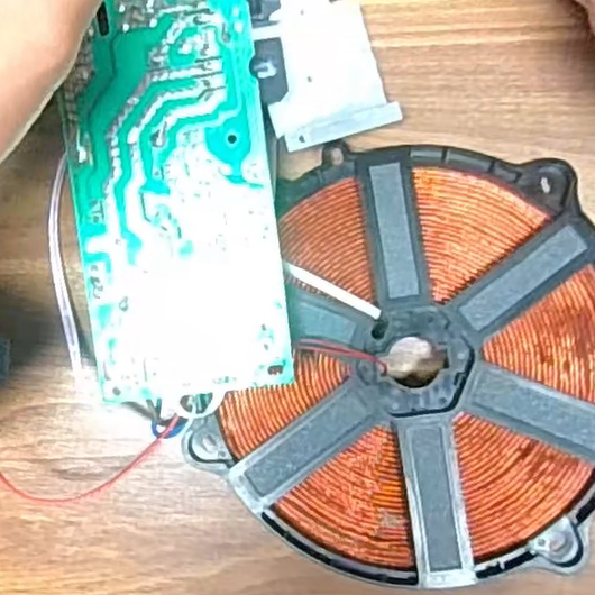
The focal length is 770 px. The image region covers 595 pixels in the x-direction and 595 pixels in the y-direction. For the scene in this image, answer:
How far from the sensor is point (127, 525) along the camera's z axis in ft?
1.04

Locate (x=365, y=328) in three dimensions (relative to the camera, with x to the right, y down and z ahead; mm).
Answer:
(25, 12, 290)

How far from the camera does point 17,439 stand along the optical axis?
0.32m

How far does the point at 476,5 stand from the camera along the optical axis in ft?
1.01

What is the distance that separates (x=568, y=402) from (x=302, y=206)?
0.399ft

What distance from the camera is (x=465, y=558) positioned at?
28.1cm

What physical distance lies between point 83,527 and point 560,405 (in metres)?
0.20

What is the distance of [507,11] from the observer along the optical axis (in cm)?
30.7

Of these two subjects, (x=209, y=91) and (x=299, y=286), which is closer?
(x=209, y=91)

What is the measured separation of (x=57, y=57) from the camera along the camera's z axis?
0.18 m

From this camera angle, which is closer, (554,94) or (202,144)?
(202,144)

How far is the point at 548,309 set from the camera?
0.30 meters

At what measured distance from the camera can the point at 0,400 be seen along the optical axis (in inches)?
12.45

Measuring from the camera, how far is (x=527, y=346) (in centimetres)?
29.6

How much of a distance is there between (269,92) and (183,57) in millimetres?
32

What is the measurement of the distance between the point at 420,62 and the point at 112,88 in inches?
4.72

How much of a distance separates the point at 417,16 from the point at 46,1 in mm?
175

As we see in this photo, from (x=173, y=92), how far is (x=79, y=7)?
0.291ft

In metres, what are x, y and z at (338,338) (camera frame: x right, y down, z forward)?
(0.015, 0.016, 0.291)

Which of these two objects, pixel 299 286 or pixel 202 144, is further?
pixel 299 286

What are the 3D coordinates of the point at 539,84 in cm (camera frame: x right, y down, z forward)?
(9.0, -8.0, 30.7)
